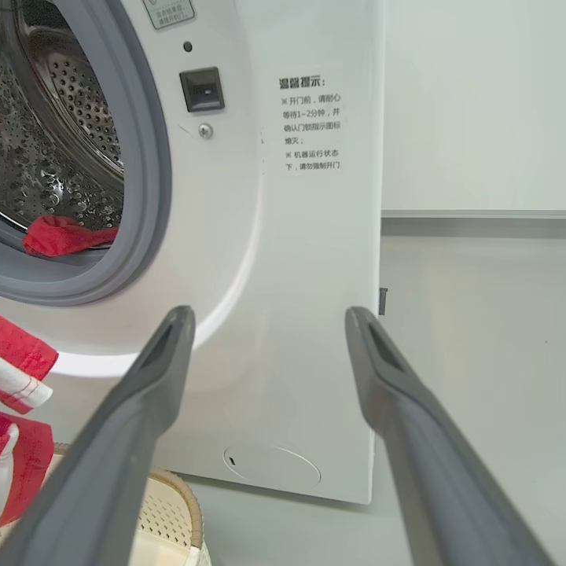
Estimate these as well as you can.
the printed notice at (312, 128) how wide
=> 3.3 cm.
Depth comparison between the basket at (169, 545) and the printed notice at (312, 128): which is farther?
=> The basket.
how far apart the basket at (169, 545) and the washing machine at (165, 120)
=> 39.5 cm.
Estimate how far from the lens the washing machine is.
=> 22.8 cm.
